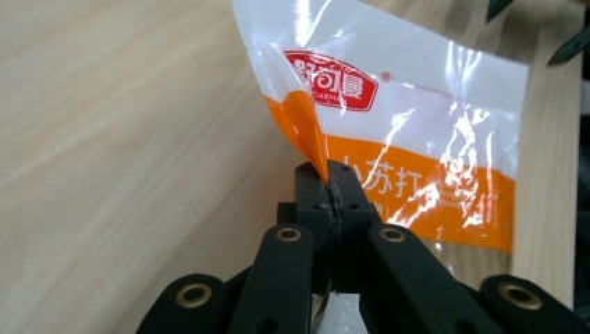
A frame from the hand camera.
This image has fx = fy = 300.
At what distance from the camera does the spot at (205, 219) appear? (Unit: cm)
about 14 centimeters
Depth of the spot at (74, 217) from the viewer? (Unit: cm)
about 12 centimeters
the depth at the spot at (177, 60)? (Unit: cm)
about 17 centimeters
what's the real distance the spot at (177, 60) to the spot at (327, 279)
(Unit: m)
about 0.15 meters
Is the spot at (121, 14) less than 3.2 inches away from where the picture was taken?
no
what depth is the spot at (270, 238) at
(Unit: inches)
about 3 inches
